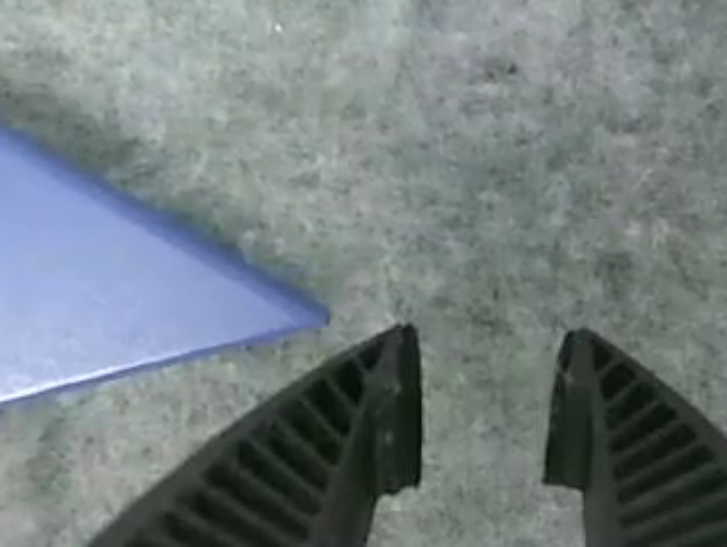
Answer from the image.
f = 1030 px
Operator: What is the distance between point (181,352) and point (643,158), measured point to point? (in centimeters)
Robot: Roughly 7.2 centimeters.
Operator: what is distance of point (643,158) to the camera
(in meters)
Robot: Roughly 0.151 meters.
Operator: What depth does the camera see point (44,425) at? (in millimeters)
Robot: Roughly 156 millimeters.
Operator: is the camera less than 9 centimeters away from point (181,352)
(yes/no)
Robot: No.
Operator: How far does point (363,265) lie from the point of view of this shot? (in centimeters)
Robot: Roughly 15.3 centimeters.
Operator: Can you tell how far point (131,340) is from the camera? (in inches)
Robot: Roughly 5.7 inches.
